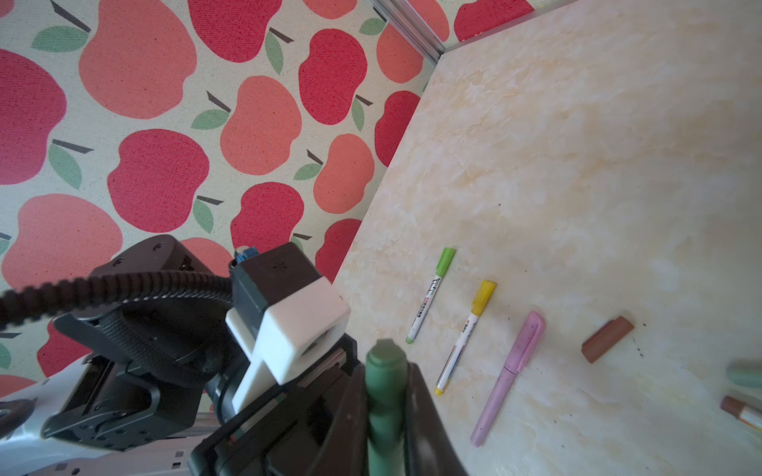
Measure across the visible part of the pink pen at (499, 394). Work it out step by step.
Real size ≈ 13.7 cm
Opposite edges: (474, 445), (539, 315)
Apparent size = √((539 − 474)² + (445 − 315)²) = 145 px
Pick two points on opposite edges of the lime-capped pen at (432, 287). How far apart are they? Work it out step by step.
Real size ≈ 14.0 cm
Opposite edges: (408, 343), (450, 248)
Apparent size = √((450 − 408)² + (343 − 248)²) = 104 px
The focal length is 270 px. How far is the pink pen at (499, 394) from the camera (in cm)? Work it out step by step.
Distance = focal length × real size / apparent size = 270 × 13.7 / 145 = 25.5 cm
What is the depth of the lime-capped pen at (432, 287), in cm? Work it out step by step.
Distance = focal length × real size / apparent size = 270 × 14.0 / 104 = 36.3 cm
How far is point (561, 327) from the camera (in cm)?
24.6
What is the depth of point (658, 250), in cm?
21.3
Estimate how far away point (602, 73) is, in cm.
30.0
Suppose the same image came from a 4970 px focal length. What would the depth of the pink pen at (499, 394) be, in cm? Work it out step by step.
Distance = focal length × real size / apparent size = 4970 × 13.7 / 145 = 469.6 cm
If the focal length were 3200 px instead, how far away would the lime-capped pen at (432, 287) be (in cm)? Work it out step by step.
Distance = focal length × real size / apparent size = 3200 × 14.0 / 104 = 430.8 cm
